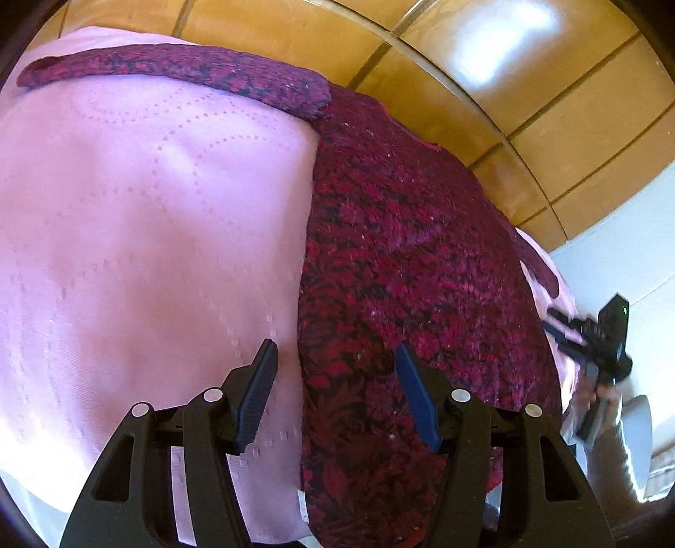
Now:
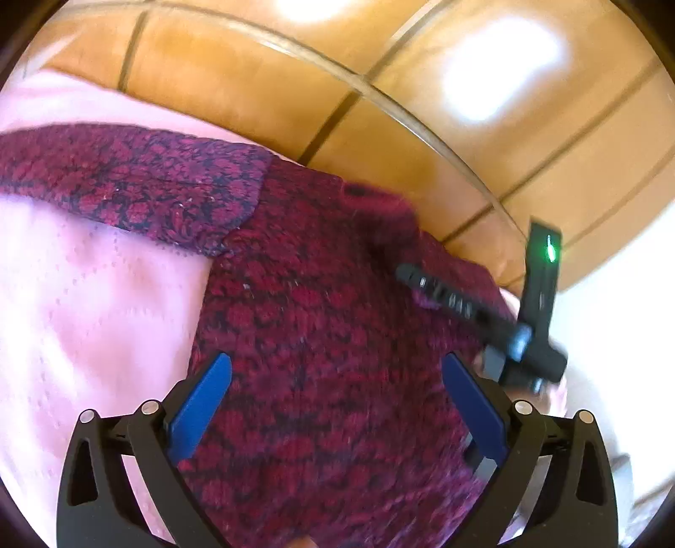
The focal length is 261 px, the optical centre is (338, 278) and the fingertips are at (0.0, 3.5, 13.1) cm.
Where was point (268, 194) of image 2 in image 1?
[337, 95]
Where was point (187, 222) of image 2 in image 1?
[295, 95]
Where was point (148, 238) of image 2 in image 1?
[260, 102]
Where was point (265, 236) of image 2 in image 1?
[345, 115]
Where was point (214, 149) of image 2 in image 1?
[288, 67]
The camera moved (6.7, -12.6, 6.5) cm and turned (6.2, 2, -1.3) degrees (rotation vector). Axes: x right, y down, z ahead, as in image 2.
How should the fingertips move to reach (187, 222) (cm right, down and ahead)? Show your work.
Same point in image 1: (295, 95)
Lens distortion: too large to triangulate
Estimated depth ≈ 17.8 cm
Right of the camera ≈ -11.9 cm
Down from the camera ≈ -4.4 cm
From the fingertips = (right, down, depth) - fingertips = (-11.9, -4.4, 17.8) - (0.0, 3.5, 13.1) = (-11.9, -7.9, 4.7) cm
Between the fingers? no
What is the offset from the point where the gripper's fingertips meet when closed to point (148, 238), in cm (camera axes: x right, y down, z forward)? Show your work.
Same point in image 1: (260, 102)
Lens distortion: too large to triangulate
Estimated depth ≈ 17.0 cm
Right of the camera ≈ -15.5 cm
Down from the camera ≈ -3.2 cm
From the fingertips = (right, down, depth) - fingertips = (-15.5, -3.2, 17.0) - (0.0, 3.5, 13.1) = (-15.5, -6.7, 3.9) cm
Between the fingers? no
